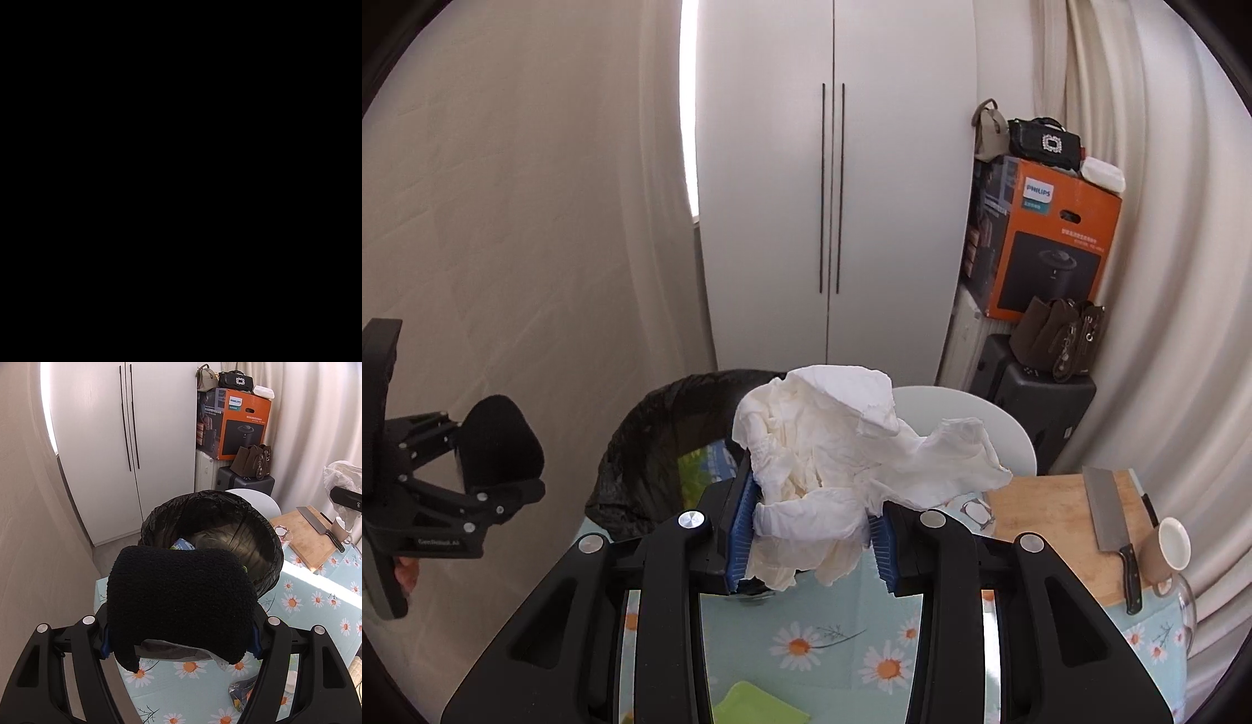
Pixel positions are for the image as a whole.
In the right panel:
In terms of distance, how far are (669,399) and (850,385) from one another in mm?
317

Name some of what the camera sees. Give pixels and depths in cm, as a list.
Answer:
- crumpled tissue [835,457]: 9.9 cm

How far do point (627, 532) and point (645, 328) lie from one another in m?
0.815

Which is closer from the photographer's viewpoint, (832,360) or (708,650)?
(708,650)

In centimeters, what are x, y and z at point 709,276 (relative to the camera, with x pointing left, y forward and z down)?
(38.7, 130.5, -37.8)

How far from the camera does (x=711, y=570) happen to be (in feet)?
0.211

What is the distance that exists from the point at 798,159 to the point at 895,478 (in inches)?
46.70

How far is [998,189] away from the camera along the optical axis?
2.770 feet

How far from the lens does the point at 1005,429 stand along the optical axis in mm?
505

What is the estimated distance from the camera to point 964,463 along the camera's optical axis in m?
0.083

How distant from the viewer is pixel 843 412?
0.100 meters

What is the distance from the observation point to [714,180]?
107.8cm

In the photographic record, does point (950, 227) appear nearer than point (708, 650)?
No

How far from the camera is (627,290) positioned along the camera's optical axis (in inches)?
31.78

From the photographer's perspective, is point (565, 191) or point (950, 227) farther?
point (950, 227)

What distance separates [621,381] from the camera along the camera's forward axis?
81.9 cm

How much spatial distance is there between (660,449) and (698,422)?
6.1 cm

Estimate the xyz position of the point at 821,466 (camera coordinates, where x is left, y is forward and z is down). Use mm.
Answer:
(-5, 99, 28)
